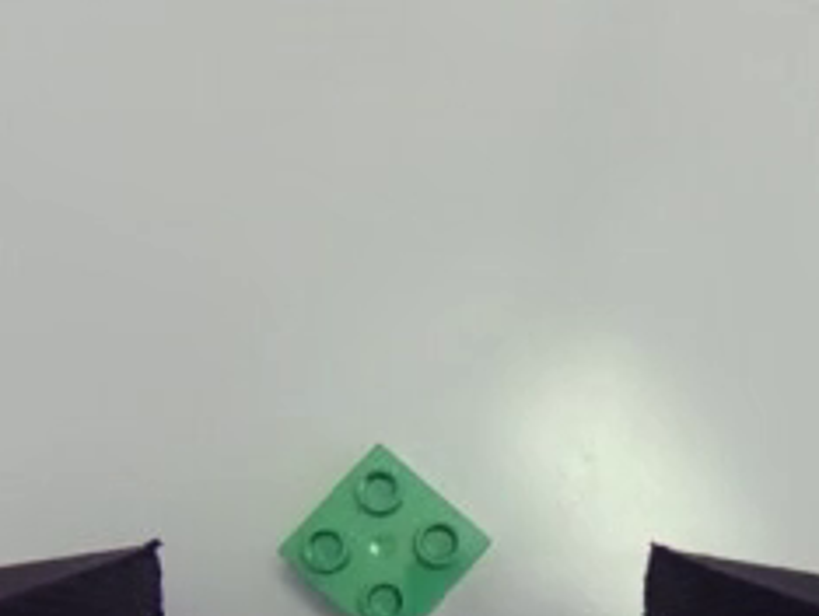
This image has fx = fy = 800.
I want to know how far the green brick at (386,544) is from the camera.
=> 15.7 cm
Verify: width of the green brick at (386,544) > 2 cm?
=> Yes
